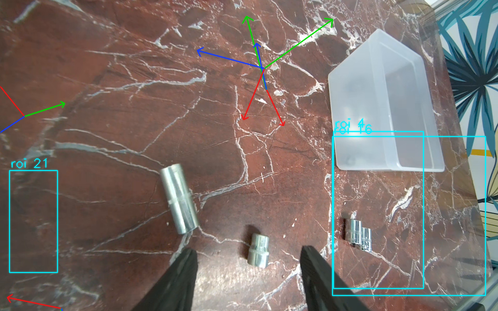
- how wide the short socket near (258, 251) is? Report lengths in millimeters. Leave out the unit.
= 18
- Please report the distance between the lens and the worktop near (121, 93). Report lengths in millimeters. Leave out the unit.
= 136
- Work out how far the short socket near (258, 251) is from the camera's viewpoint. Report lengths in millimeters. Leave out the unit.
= 150
